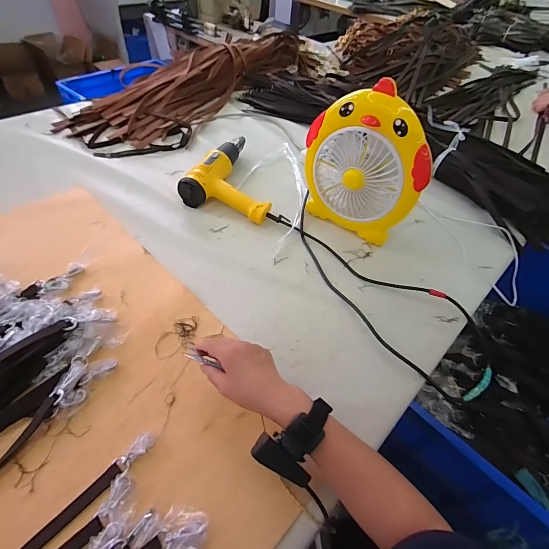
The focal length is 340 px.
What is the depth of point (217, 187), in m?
0.773
